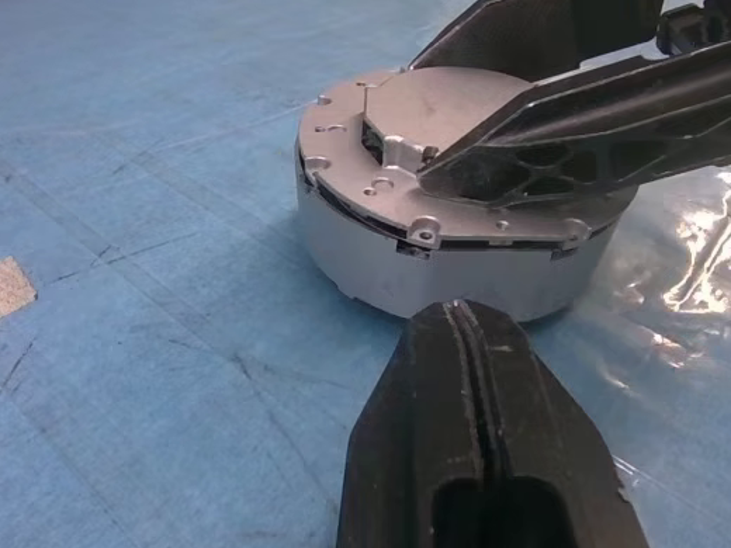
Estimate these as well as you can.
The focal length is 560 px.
Query: What distance separates the spot at (194, 419) from the camera?
Result: 12.8 centimeters
Query: Depth estimate for the spot at (85, 249), please.
Result: 17.4 centimeters
Query: What distance is the spot at (123, 422) from the camera at?
Result: 12.7 centimeters
Query: Along the viewing direction, how far away is the spot at (724, 375)?
Result: 14.2 centimeters
